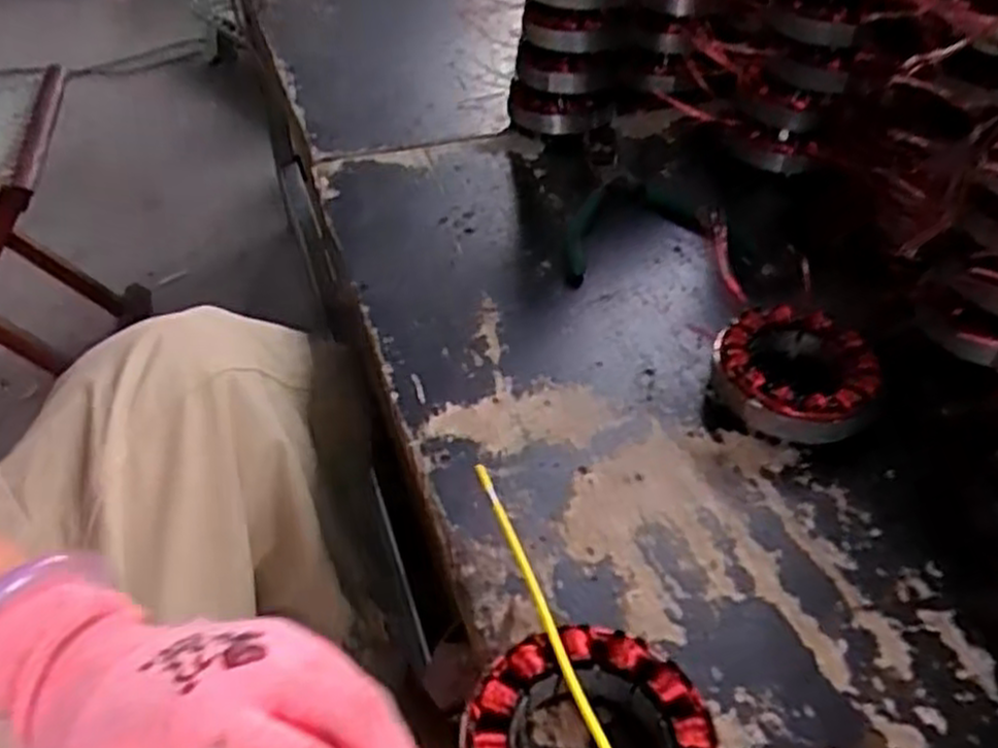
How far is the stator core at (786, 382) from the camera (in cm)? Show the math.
Opposite edges: (710, 375), (882, 376)
Real span ≈ 9.4 cm
Span in the image = √((882 - 710)² + (376 - 375)²) = 172 px
Focal length ≈ 830 px
Depth = focal length · real span / span in the image = 830 · 9.4 / 172 = 45.4 cm
